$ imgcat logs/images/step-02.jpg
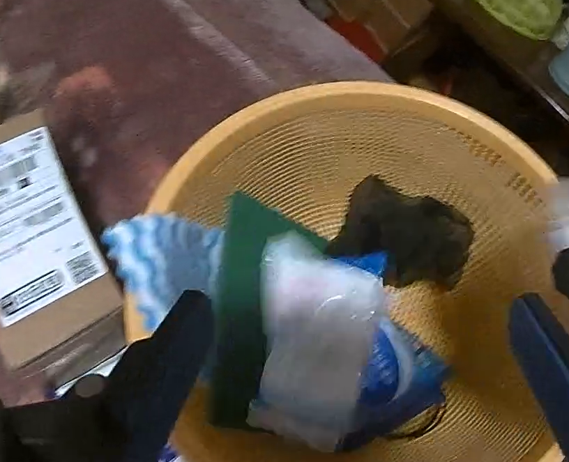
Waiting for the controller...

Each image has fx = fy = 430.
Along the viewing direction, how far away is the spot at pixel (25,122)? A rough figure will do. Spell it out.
Eleven inches

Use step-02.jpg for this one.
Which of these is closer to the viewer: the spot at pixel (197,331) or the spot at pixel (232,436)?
The spot at pixel (197,331)

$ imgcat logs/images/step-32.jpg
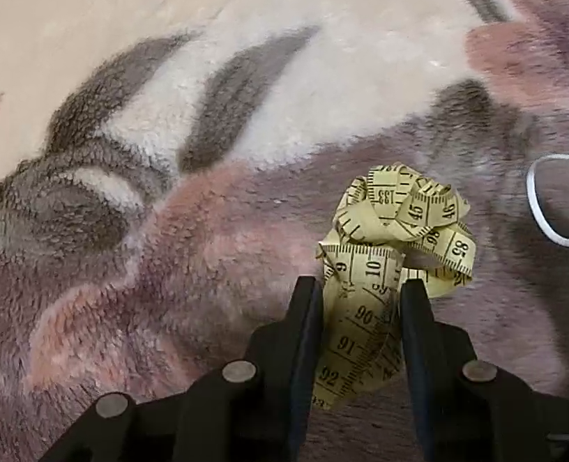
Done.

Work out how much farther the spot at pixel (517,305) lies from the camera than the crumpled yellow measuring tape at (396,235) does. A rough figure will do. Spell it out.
Two inches

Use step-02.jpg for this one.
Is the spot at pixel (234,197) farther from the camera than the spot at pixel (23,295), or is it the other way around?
The spot at pixel (234,197)

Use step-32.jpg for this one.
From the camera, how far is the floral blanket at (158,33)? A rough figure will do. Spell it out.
Eight inches

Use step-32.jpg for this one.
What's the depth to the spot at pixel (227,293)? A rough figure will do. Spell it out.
Seven inches

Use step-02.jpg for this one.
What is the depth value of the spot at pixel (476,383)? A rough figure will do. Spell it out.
Ten inches

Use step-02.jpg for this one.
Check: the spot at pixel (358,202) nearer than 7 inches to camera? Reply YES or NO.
NO

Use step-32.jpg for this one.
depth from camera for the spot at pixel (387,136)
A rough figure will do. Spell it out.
Eight inches

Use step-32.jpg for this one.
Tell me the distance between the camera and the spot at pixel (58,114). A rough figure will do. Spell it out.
Eight inches

